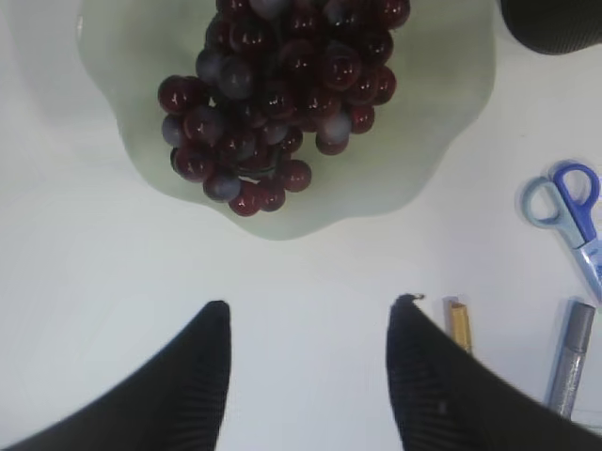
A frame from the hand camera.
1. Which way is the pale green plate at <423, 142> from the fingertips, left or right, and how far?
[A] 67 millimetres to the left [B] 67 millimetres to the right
B
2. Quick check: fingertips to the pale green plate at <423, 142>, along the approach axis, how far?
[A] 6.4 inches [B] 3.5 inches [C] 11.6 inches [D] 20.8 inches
A
